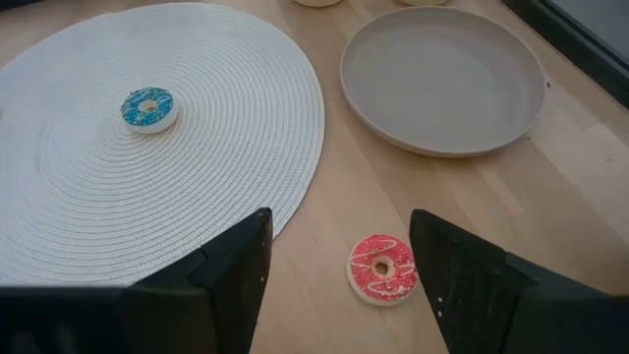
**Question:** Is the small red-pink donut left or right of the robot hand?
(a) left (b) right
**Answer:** b

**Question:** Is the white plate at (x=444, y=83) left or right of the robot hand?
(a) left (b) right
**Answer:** b

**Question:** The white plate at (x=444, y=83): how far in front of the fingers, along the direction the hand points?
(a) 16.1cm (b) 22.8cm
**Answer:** b

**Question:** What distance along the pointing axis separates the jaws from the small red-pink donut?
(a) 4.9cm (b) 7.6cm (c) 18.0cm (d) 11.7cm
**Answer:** b

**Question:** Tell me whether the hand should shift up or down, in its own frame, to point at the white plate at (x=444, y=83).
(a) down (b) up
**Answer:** b

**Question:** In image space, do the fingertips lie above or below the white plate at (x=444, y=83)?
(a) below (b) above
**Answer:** a

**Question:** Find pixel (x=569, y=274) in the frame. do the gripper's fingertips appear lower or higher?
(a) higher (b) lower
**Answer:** a

